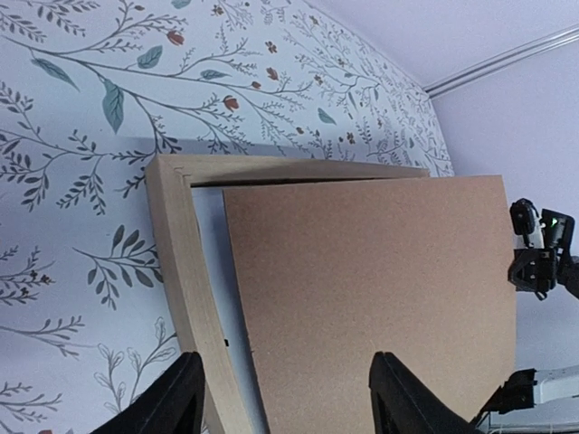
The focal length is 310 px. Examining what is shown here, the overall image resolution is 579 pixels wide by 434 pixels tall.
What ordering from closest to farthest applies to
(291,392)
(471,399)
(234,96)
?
1. (291,392)
2. (234,96)
3. (471,399)

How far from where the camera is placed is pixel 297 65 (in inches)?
12.68

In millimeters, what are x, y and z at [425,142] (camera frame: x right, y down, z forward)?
(288, -146, 586)

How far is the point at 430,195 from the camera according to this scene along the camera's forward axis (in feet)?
0.87

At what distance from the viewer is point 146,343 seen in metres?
0.15

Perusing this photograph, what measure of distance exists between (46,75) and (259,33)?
0.22 meters

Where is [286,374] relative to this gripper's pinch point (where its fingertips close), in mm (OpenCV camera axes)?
(-1, 48, 79)

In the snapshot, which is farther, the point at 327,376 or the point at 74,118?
the point at 327,376

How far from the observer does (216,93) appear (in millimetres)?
232

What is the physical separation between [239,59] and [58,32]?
0.529ft

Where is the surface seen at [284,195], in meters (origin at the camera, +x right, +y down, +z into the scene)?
(-0.002, -0.011, 0.191)

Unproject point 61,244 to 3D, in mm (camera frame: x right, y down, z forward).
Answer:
(-119, 17, 133)

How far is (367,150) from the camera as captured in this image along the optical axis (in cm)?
38.3

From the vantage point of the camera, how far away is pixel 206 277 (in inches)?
6.49

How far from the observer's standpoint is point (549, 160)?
1.857ft

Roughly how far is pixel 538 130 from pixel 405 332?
2.349ft

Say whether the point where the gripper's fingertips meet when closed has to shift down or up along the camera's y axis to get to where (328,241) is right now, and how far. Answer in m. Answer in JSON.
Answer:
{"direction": "up", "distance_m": 0.033}

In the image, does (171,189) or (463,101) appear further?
(463,101)

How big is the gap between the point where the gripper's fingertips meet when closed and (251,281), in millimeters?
82

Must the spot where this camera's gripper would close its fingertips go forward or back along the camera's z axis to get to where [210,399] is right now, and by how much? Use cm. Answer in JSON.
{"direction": "forward", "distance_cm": 5.5}

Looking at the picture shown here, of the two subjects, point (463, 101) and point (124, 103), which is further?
point (463, 101)

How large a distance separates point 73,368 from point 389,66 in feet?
2.17

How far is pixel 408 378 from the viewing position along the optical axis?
7.2cm

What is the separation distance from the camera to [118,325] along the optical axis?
0.473 ft

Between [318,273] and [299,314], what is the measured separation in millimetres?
29

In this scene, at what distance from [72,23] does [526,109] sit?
898mm

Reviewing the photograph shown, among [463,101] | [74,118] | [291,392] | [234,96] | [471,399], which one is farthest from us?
[463,101]
